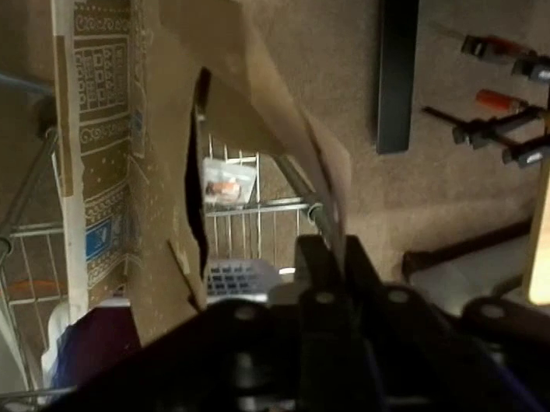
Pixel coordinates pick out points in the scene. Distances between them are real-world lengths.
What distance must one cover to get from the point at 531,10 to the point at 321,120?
21.24 inches

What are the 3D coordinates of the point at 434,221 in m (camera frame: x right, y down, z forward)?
(0.426, 0.044, 1.575)

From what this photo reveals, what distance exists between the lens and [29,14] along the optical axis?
1.157 m

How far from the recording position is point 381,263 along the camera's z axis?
160.3 cm

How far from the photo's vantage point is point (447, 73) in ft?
4.603

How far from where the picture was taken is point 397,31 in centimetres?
124.7

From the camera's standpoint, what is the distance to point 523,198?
1601 millimetres

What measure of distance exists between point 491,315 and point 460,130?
2.189 feet

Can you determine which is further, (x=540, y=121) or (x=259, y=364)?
(x=540, y=121)

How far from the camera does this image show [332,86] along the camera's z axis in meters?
1.351

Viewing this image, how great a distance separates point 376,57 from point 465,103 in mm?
268

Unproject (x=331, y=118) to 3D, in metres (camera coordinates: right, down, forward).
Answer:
(0.133, -0.208, 1.383)

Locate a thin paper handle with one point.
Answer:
[273,95]

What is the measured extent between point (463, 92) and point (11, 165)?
3.545 feet

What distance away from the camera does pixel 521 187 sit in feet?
5.203

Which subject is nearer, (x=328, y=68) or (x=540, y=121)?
(x=540, y=121)

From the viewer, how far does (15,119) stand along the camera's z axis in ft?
3.990

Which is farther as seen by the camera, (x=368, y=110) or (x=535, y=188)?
(x=535, y=188)
